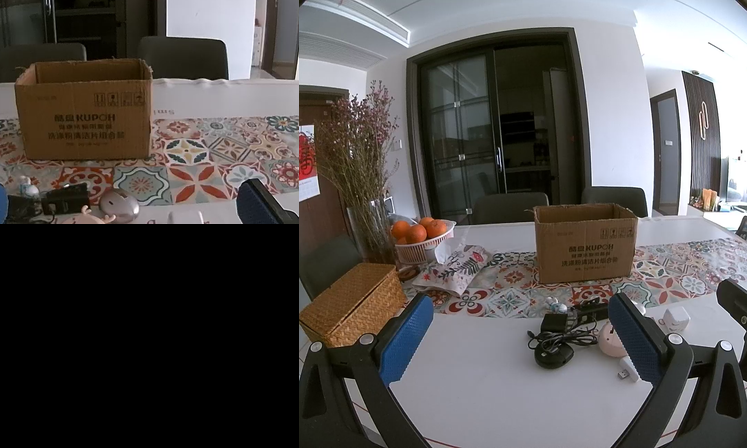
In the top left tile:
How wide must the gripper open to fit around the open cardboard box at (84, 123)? 22.8 cm
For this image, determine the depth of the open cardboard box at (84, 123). 45.9 cm
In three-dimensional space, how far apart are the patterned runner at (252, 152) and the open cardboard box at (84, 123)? 33.0 cm
